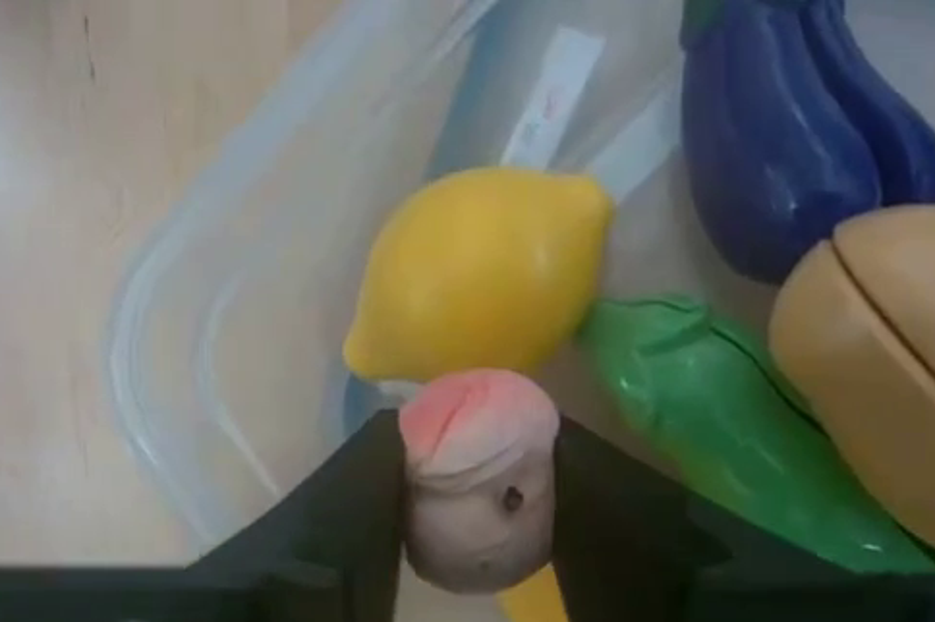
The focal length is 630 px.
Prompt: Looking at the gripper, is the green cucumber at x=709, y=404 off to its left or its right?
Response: right

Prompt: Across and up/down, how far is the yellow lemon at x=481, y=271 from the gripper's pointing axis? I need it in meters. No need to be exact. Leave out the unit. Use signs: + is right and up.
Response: [0.01, 0.03]

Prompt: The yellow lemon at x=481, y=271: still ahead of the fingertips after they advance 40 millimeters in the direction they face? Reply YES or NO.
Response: NO

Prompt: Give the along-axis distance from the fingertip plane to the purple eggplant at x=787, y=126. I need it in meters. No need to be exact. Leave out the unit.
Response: 0.02

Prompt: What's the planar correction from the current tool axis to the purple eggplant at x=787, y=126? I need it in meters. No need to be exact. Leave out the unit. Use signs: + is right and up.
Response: [0.06, 0.05]

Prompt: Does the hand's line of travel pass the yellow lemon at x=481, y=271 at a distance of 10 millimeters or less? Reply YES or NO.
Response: NO

